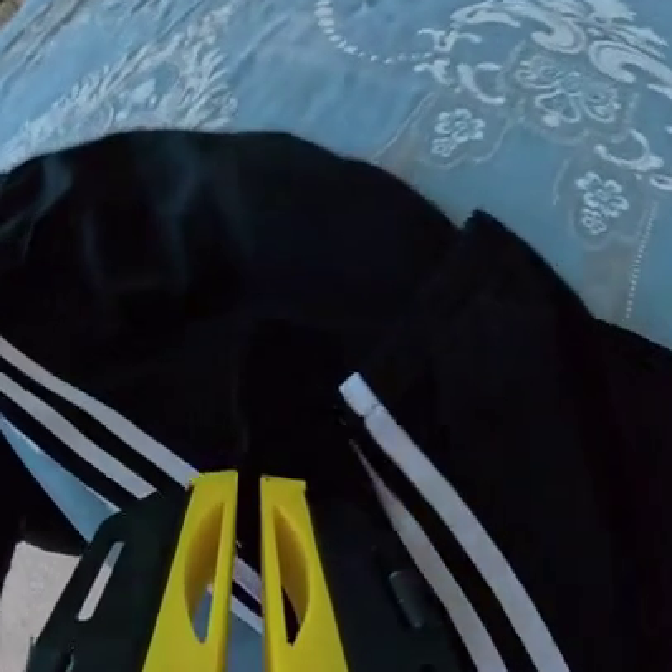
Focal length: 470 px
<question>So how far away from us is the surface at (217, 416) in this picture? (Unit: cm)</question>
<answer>28 cm</answer>
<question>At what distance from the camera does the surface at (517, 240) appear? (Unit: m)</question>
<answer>0.28 m</answer>
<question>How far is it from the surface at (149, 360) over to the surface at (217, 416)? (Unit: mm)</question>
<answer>73 mm</answer>
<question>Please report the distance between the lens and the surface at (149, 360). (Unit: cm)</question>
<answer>31 cm</answer>
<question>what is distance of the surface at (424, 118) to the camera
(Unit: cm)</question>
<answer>40 cm</answer>
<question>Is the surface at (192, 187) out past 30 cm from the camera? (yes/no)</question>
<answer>yes</answer>
